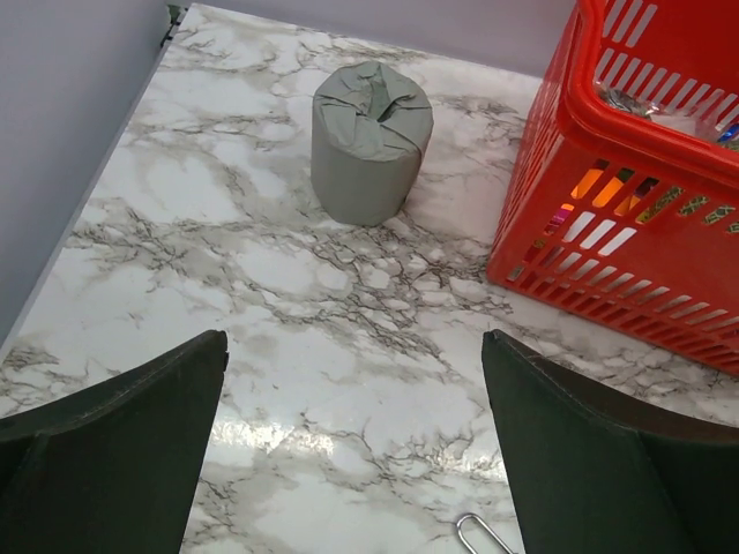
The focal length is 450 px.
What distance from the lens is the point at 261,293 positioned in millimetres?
419

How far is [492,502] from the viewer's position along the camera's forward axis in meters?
0.37

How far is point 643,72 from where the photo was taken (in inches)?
18.92

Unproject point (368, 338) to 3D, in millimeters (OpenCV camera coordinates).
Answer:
(-3, 51, 415)

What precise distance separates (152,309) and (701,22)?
0.58 meters

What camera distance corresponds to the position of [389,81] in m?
0.39

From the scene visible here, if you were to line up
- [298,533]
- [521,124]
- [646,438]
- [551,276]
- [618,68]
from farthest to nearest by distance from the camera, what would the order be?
[521,124] → [618,68] → [551,276] → [298,533] → [646,438]

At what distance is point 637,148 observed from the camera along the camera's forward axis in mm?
235

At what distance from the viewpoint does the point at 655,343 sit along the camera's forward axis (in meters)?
0.44

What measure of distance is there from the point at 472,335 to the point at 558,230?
0.451 feet

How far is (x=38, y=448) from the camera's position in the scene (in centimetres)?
6.6

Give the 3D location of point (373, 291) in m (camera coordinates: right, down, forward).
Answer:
(0.001, 0.009, 0.436)

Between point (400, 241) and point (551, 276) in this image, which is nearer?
point (551, 276)

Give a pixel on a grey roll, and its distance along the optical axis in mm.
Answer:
(371,139), 369 mm

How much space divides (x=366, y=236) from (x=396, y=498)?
24.3 centimetres

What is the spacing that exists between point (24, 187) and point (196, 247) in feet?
0.50

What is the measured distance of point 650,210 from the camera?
0.32 m

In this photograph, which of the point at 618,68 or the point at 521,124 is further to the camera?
the point at 521,124
